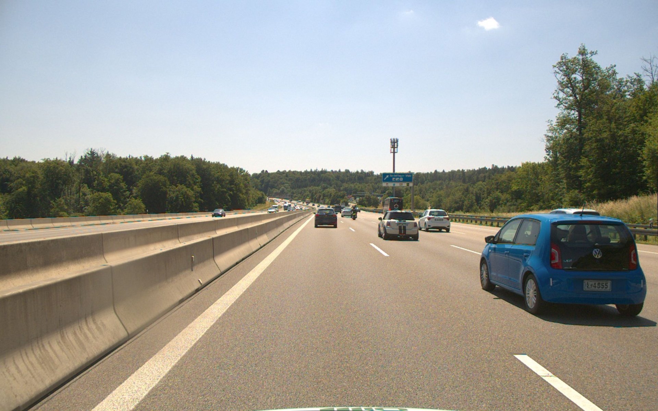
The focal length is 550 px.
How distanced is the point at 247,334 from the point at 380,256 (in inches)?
437

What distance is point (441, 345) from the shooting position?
6247mm

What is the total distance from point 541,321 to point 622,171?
66.4 metres

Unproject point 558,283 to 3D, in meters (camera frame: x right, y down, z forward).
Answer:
(2.99, 1.03, 7.36)

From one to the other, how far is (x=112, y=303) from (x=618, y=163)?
66742 mm

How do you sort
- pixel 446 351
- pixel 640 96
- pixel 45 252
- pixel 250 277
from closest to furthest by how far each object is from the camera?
pixel 446 351 → pixel 45 252 → pixel 250 277 → pixel 640 96

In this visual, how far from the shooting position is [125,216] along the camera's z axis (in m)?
67.9

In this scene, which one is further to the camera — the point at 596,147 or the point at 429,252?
the point at 596,147

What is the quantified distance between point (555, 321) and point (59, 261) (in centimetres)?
819

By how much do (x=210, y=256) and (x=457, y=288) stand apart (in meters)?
5.15

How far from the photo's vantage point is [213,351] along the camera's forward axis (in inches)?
229

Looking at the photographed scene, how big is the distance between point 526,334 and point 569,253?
4.00 feet

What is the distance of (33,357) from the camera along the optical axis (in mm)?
4396

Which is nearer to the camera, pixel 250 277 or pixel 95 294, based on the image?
pixel 95 294

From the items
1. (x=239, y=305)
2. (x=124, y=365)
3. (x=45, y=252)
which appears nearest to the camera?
(x=124, y=365)

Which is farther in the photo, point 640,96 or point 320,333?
point 640,96

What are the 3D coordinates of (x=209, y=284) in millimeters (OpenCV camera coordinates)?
(-2451, 1534, 10850)

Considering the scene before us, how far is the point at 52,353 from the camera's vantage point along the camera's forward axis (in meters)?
4.69

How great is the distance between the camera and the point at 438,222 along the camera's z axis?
36389 millimetres

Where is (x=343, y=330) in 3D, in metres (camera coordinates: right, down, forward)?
(0.11, 1.54, 6.96)

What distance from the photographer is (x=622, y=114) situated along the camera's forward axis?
6611 cm

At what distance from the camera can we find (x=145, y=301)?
7217mm

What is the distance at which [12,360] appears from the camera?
4.15m
